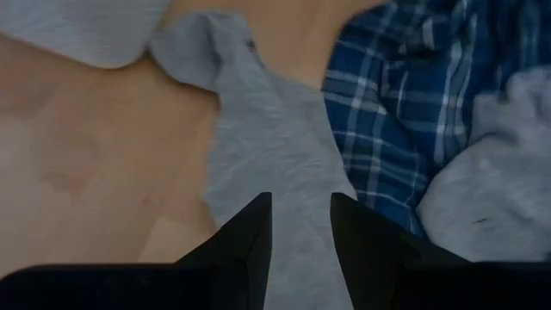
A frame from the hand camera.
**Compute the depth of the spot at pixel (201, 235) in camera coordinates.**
About 0.163 m

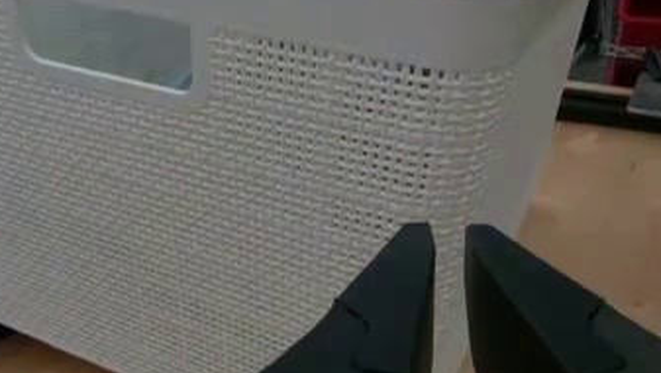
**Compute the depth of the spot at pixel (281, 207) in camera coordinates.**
About 0.240 m

